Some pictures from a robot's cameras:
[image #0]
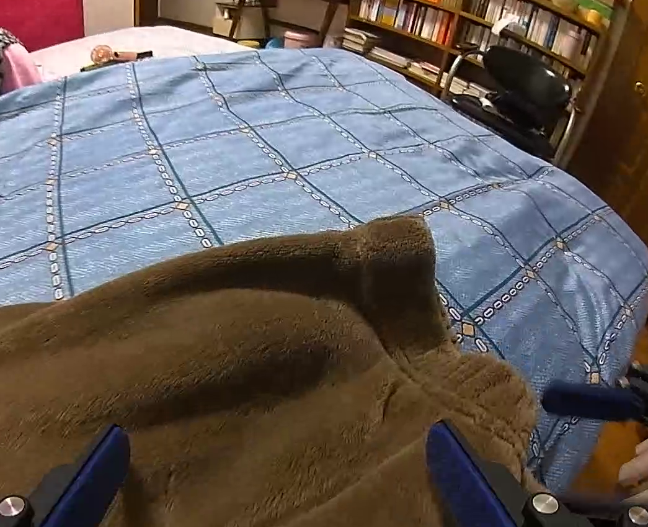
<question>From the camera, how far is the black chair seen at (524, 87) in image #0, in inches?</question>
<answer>I'd estimate 55.8 inches.</answer>
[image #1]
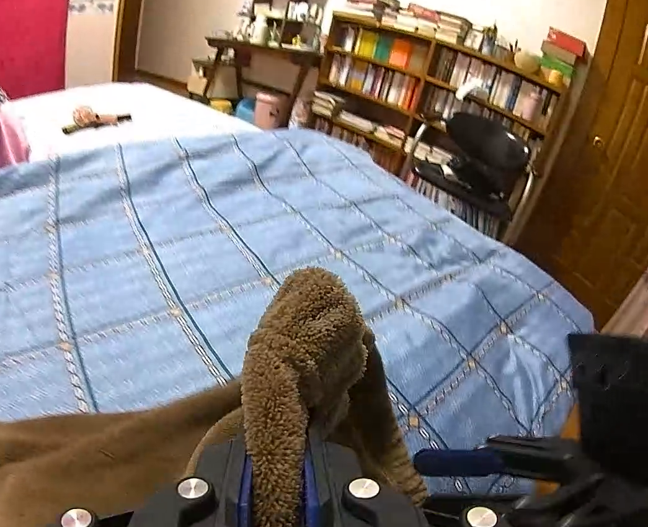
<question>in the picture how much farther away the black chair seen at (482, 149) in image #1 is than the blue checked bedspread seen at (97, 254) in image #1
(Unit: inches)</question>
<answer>Around 48.4 inches deeper.</answer>
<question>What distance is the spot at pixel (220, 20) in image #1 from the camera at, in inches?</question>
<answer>The camera is 133.0 inches from the spot at pixel (220, 20) in image #1.</answer>
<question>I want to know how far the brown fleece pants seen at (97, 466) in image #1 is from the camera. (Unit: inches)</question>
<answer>Depth: 6.2 inches.</answer>
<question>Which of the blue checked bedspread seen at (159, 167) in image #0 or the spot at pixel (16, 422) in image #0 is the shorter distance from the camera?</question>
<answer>It's the spot at pixel (16, 422) in image #0.</answer>
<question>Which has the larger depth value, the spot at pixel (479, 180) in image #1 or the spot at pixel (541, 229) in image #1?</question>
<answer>It would be the spot at pixel (541, 229) in image #1.</answer>
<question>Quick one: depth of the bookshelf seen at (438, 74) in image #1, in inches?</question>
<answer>That's 81.6 inches.</answer>
